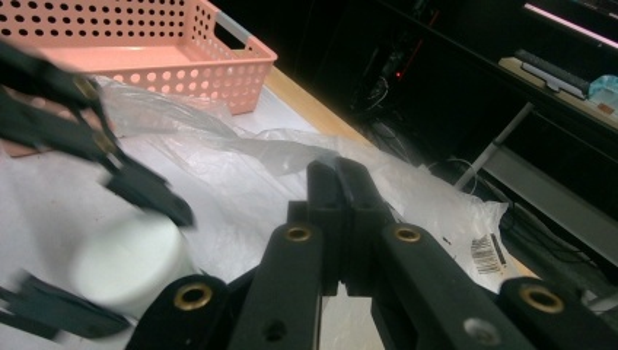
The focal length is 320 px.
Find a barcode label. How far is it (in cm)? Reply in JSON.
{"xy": [486, 258], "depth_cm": 30.0}
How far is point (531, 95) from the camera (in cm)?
89.2
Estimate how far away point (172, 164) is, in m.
0.32
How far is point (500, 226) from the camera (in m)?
1.65
